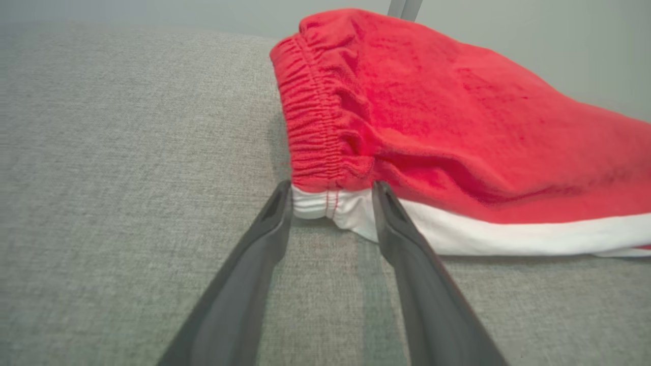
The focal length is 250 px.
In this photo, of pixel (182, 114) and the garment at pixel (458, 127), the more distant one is pixel (182, 114).
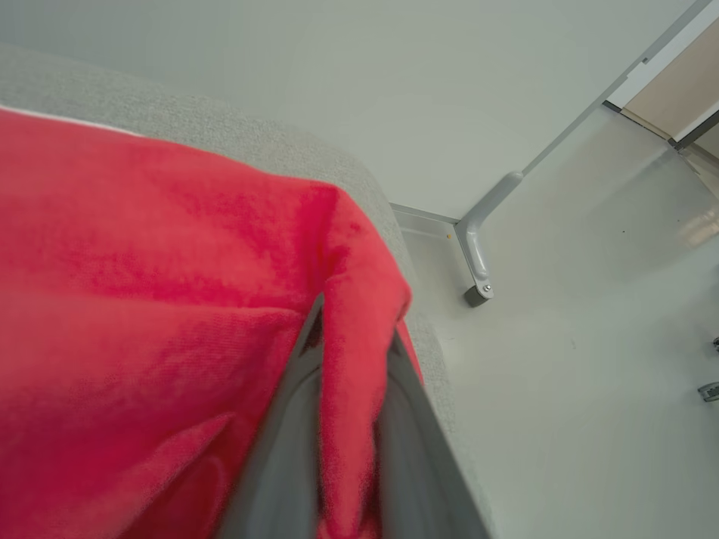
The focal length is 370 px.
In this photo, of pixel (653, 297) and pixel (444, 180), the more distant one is pixel (653, 297).
